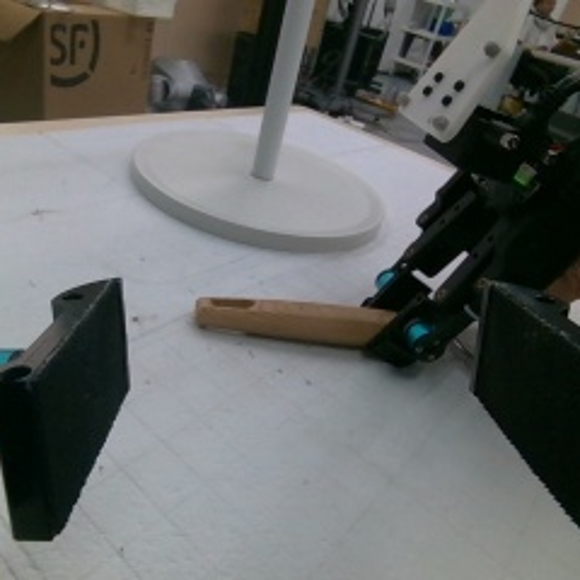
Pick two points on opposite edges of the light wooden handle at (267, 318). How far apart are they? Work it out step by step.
Actual size ≈ 9.7 cm
Endpoints: (194, 313), (379, 328)
Size in pixels = √((379 − 194)² + (328 − 313)²) = 186 px
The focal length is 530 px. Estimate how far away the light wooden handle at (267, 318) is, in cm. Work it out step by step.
Depth = focal length × actual size / size in pixels = 530 × 9.7 / 186 = 27.6 cm
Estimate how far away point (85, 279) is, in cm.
28.1
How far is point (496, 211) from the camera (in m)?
0.243
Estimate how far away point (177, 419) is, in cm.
21.3
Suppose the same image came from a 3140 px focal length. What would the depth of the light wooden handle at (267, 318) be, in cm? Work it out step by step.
Depth = focal length × actual size / size in pixels = 3140 × 9.7 / 186 = 163.8 cm
